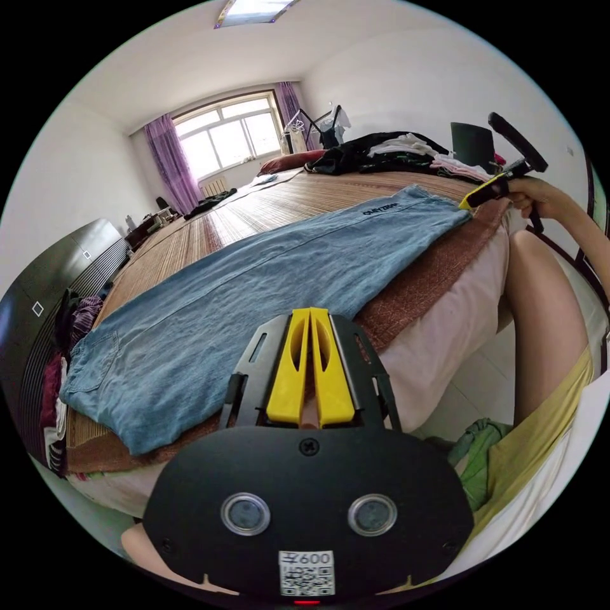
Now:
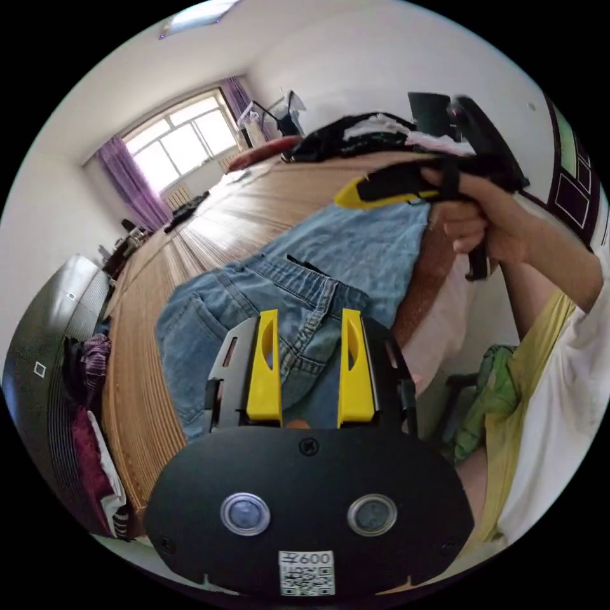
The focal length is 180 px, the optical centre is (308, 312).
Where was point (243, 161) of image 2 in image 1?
[274, 165]
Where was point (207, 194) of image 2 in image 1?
[234, 190]
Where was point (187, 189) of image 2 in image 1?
[225, 182]
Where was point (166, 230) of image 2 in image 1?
[186, 216]
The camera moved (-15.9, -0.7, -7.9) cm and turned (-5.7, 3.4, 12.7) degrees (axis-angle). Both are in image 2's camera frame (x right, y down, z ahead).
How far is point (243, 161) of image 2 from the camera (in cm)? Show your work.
Same point in image 1: (274, 165)
Lens distortion: too large to triangulate
Estimated depth ≈ 187.6 cm
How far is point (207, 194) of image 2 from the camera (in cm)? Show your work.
Same point in image 1: (234, 190)
Lens distortion: too large to triangulate
Estimated depth ≈ 201.5 cm
